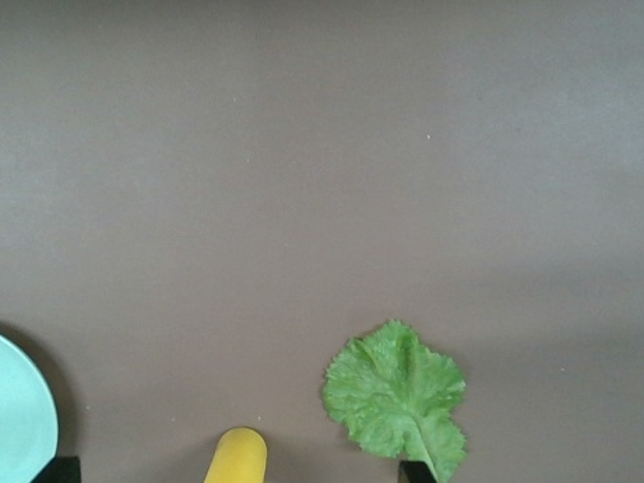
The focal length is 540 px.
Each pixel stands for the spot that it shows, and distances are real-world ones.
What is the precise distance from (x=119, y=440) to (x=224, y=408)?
0.107 metres

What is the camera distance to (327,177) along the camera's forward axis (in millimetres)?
485

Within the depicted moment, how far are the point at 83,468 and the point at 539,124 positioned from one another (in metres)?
0.526

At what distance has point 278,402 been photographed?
0.495 metres

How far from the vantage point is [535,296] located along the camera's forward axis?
1.636 feet

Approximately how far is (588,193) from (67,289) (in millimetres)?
477

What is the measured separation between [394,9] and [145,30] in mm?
216

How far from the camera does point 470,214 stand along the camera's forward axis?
1.615 feet

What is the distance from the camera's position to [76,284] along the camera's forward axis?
481mm

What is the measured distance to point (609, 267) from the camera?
50.0cm

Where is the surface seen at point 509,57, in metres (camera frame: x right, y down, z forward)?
(0.160, -0.157, 0.486)

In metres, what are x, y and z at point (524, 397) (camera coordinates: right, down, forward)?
(0.186, 0.144, 0.503)

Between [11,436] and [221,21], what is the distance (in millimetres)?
429

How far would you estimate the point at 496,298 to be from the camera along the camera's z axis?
1.632 feet

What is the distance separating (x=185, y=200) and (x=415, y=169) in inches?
8.12

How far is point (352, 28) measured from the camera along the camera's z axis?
47.9 cm

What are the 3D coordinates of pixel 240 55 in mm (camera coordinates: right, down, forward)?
(-71, -162, 476)

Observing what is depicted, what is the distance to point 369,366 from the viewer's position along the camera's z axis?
0.488 m
